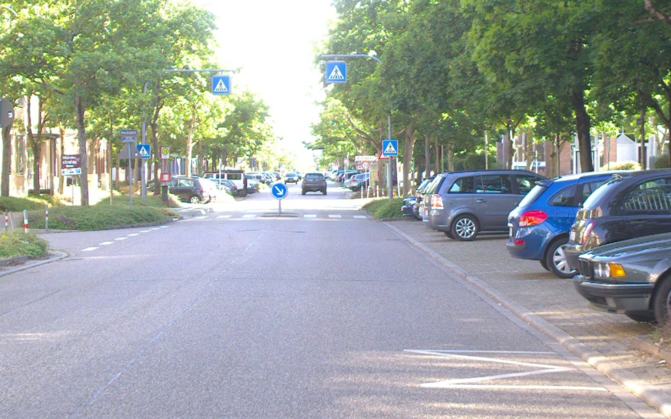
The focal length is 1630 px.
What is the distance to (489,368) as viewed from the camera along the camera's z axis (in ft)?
43.6

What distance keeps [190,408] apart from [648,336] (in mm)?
6264

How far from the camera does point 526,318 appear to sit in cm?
1831

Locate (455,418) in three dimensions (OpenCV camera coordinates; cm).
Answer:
(77, 134, 1055)

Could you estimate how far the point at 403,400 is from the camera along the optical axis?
11229mm

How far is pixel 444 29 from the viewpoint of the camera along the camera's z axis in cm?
5218

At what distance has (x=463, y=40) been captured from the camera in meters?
52.5

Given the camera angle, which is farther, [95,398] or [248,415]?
[95,398]

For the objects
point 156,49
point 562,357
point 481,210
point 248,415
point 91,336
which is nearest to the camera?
point 248,415

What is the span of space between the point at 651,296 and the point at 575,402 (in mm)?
3772

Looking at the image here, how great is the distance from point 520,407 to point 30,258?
2158 cm

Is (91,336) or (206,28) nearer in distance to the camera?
(91,336)

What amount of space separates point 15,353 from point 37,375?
1.84 m

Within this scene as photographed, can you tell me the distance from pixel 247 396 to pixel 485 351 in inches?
148

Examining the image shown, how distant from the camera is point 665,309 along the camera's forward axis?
14797mm

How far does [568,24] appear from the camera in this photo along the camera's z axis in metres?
33.1

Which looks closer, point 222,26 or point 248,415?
point 248,415

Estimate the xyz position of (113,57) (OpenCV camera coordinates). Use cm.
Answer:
(-724, -494, 5328)

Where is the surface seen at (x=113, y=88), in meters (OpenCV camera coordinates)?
(-7.88, -4.24, 57.83)

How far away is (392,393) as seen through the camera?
37.8 feet

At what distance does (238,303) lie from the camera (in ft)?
64.4

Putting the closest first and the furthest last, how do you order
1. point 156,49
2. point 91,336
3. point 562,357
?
point 562,357 < point 91,336 < point 156,49

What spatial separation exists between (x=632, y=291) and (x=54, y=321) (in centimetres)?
644
